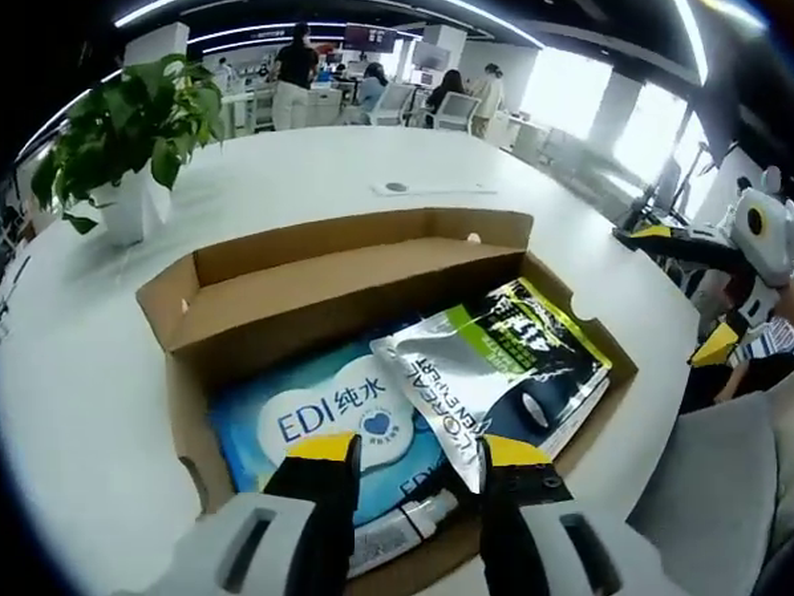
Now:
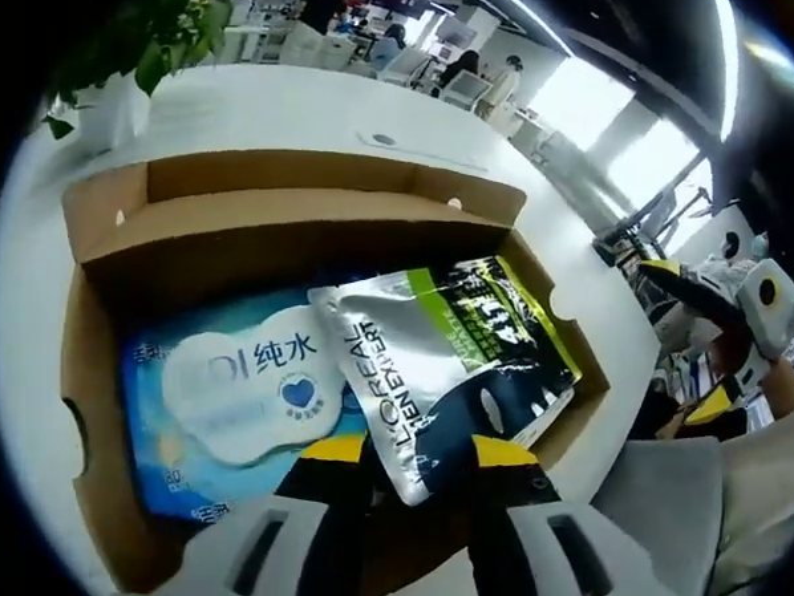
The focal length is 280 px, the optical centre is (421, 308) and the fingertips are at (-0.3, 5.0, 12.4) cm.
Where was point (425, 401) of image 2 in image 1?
[478, 412]
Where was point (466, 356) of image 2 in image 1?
[506, 370]
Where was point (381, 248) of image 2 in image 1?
[420, 296]
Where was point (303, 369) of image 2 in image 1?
[377, 405]
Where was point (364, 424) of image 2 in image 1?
[434, 438]
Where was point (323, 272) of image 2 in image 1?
[377, 324]
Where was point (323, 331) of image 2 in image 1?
[388, 372]
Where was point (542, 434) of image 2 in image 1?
[583, 422]
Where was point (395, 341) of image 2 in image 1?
[446, 370]
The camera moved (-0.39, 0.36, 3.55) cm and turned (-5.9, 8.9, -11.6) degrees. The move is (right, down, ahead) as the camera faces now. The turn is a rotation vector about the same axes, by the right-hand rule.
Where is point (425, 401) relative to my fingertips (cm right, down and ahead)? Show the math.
Same point in image 1: (478, 412)
Lens distortion: too large to triangulate
Depth ≈ 12.9 cm
Right of the camera = (x - centre x) · depth / focal length = (425 - 421) · 12.9 / 280 = 0.2 cm
Down from the camera = (y - centre y) · depth / focal length = (401 - 308) · 12.9 / 280 = 4.3 cm
Offset = (right, down, depth) - fingertips = (0.2, 4.3, 12.9) - (-0.3, 5.0, 12.4) = (0.5, -0.7, 0.5) cm
Between the fingers? yes
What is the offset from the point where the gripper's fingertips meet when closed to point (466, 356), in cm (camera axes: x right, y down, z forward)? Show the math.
Same point in image 1: (506, 370)
Lens distortion: too large to triangulate
Depth ≈ 15.4 cm
Right of the camera = (x - centre x) · depth / focal length = (466 - 421) · 15.4 / 280 = 2.5 cm
Down from the camera = (y - centre y) · depth / focal length = (356 - 308) · 15.4 / 280 = 2.6 cm
Offset = (right, down, depth) - fingertips = (2.5, 2.6, 15.4) - (-0.3, 5.0, 12.4) = (2.8, -2.4, 3.0) cm
Between the fingers? no
